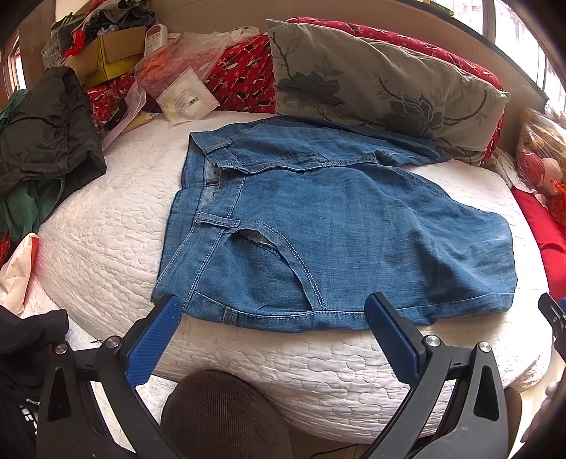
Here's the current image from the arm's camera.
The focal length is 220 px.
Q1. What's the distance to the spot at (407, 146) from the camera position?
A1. Approx. 0.379 metres.

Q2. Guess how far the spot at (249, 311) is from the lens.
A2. Approx. 0.184 metres.

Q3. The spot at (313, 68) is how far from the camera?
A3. Approx. 0.371 metres.

